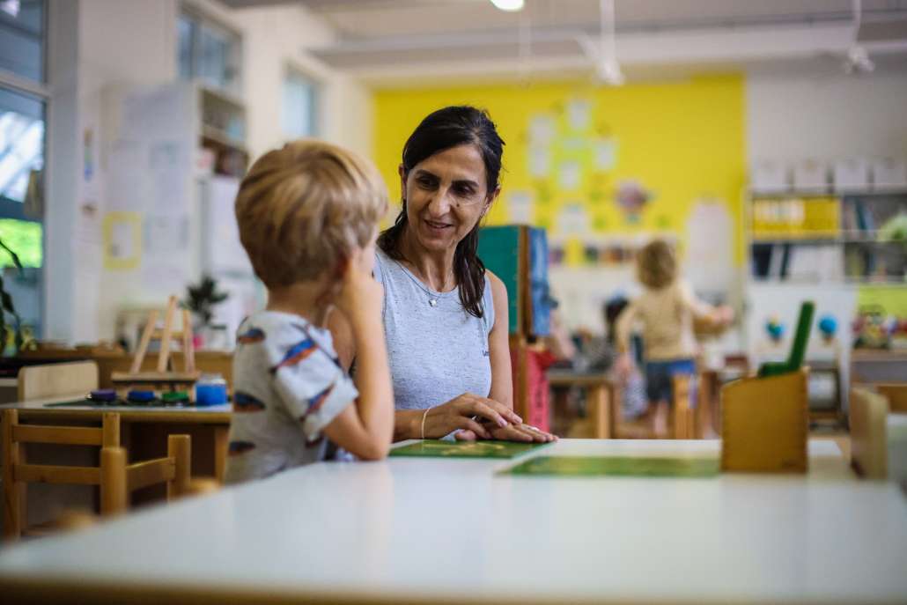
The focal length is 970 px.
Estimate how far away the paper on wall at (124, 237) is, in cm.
613.3
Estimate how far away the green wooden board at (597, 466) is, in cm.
130.3
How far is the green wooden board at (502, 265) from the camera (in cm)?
339.5
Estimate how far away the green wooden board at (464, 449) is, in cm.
151.4
